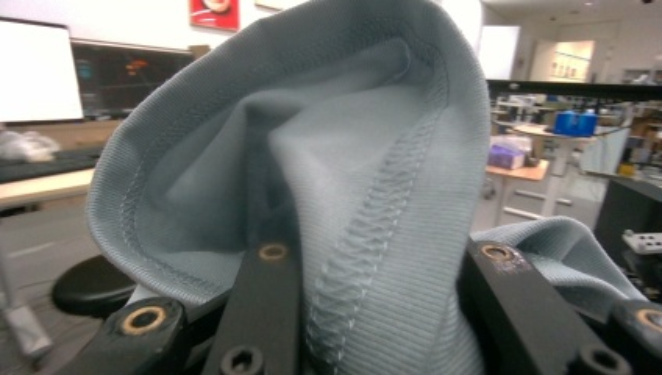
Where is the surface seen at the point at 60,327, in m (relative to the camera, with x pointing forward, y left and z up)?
(1.306, 1.056, -0.537)

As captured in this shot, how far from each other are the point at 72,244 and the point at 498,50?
5.035m

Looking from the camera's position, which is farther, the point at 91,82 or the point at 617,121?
the point at 617,121

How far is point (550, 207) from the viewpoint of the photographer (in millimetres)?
2734

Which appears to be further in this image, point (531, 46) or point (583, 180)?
point (531, 46)

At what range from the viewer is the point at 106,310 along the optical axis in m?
0.883

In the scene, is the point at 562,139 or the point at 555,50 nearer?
the point at 562,139

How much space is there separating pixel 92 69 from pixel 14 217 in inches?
25.94

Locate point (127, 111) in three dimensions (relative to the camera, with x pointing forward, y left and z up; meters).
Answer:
(1.505, 0.914, 0.345)

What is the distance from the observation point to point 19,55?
3.881ft

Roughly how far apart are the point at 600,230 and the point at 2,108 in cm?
320.5

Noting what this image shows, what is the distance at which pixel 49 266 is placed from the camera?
144.6 centimetres

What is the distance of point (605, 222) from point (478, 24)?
332.0 cm

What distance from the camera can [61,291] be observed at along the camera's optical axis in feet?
2.906

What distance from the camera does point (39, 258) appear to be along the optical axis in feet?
4.636

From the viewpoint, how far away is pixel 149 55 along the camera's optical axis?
1566 millimetres

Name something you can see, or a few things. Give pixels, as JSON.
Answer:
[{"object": "ribbed fabric", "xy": [328, 180]}]

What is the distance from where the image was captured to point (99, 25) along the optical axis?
1.707 metres
